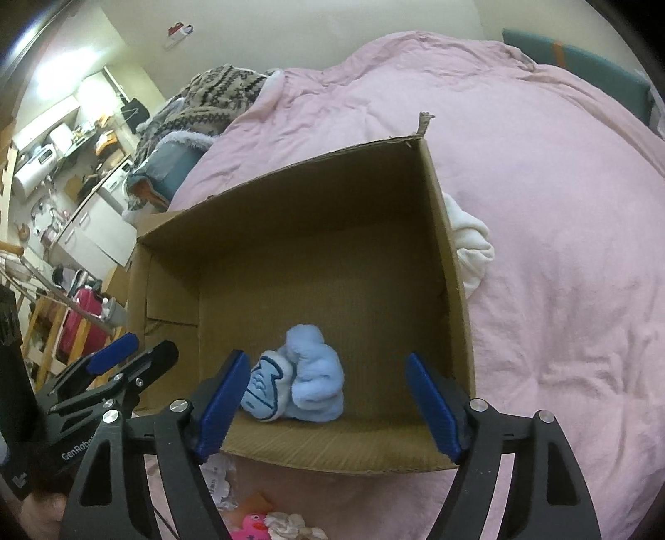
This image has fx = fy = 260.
the blue plush at (308, 380) range from camera (meters)	0.177
distance point (515, 190) to the blue plush at (308, 380) (meters)	0.329
depth to point (518, 237) (meters)	0.219
more distant of point (210, 349) / point (258, 383)	point (210, 349)
more distant: point (523, 315) or point (515, 190)	point (515, 190)
closest between point (303, 124) and point (406, 212)	point (406, 212)
